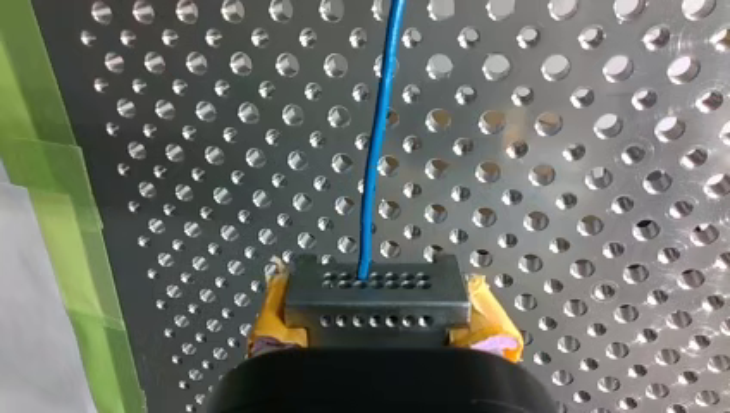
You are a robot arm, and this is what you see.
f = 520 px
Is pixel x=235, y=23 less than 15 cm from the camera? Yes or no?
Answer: no
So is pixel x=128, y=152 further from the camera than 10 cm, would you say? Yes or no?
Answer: yes
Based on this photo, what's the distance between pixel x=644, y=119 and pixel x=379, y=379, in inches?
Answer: approximately 6.0 in
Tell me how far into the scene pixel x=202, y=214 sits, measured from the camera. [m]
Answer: approximately 0.251 m
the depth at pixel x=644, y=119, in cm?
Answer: approximately 18.1 cm
